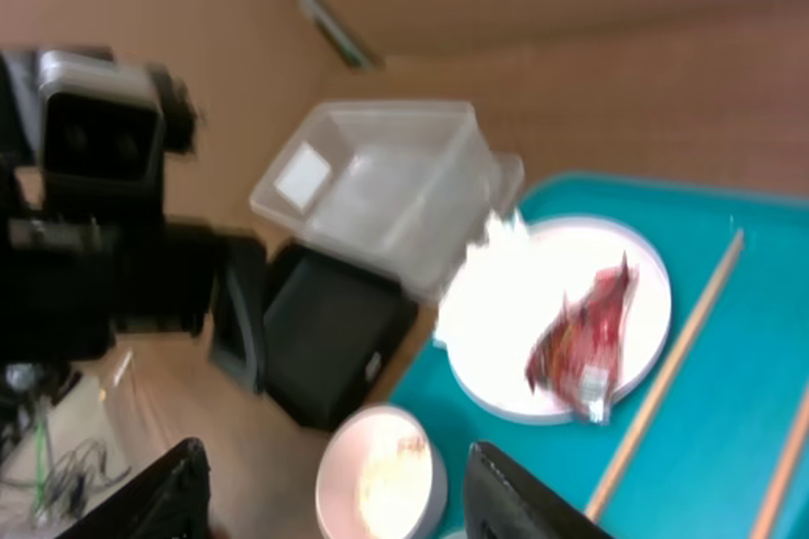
<question>Where is the teal tray at <685, 502> vertically relative to where my hand is pointing, in the wrist camera image? No need to be exact.</question>
<answer>19 centimeters down.</answer>
<question>Find the distance between the small white plate at <504, 307> and the camera. No need to be exact.</question>
<answer>46 centimeters.</answer>
<question>how far forward must the claw go to be level with the teal tray at <685, 502>
No need to be exact.</question>
<answer>16 centimeters.</answer>
<question>To center the gripper on the teal tray at <685, 502>, go left or right?</question>
<answer>Right.</answer>
<question>What's the left-right separation from the fingertips to the small white plate at <504, 307>? No need to be exact.</question>
<answer>15 centimeters right.</answer>
